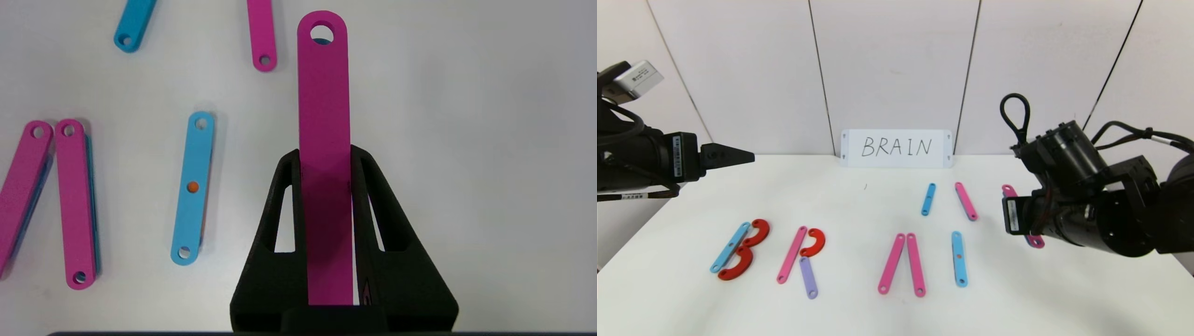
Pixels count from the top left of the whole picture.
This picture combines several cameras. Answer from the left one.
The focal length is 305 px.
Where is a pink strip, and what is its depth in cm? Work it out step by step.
Pixel: (324, 93)
Edges: (300, 158), (349, 157)
Apparent size = sqrt((349 - 300)^2 + (158 - 157)^2) = 49 px
Physical size: about 2.0 cm
Depth = focal length * physical size / apparent size = 305 * 2.0 / 49 = 12.4 cm
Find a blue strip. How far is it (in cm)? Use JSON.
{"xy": [193, 186], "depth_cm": 24.0}
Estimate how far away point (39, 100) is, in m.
0.241
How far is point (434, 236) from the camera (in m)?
0.261
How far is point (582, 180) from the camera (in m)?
0.275
